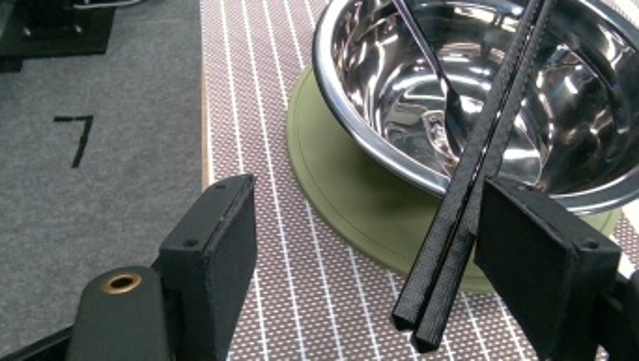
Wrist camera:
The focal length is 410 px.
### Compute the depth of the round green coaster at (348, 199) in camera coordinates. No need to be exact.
around 170 millimetres

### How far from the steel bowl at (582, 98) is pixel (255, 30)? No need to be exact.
around 173 millimetres

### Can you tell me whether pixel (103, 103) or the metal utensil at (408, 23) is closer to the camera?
the metal utensil at (408, 23)

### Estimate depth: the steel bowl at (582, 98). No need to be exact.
around 176 millimetres

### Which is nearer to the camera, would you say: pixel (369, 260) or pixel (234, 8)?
pixel (369, 260)

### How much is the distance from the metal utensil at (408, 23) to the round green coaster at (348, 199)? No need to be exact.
around 83 millimetres

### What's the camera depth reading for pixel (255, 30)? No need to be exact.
around 237 millimetres

